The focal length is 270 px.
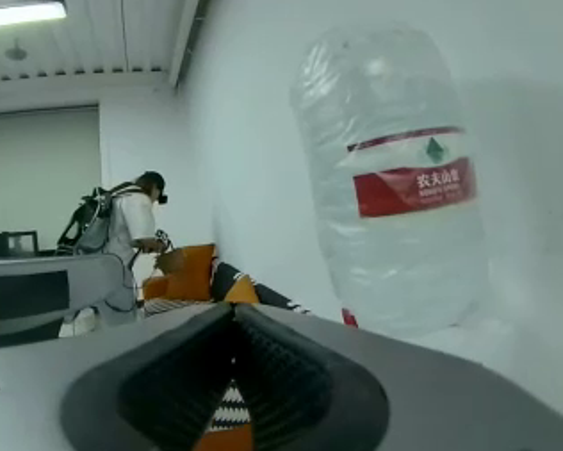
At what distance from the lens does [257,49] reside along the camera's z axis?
112.4cm

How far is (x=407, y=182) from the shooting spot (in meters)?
0.325

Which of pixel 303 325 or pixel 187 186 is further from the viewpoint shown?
pixel 187 186

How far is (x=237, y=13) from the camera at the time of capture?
1236mm

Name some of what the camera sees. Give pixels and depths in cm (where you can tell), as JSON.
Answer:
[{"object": "person", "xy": [127, 220]}, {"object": "bottle", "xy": [396, 182], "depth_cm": 32.9}]

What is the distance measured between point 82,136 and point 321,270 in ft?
10.502

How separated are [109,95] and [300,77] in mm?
3250

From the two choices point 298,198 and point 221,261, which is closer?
point 298,198

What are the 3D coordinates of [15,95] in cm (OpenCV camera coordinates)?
(-316.2, -143.3, 201.3)

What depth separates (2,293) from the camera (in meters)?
0.081

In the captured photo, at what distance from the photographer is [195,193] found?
9.500 feet

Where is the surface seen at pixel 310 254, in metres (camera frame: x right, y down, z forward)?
(0.113, 0.110, 1.051)

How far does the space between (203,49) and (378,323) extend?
234.6 centimetres

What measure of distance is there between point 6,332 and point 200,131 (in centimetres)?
254.1

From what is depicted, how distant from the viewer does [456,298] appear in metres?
0.358

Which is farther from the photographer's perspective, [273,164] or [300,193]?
[273,164]

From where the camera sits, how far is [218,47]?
1601 mm

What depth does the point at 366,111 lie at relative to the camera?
13.06 inches
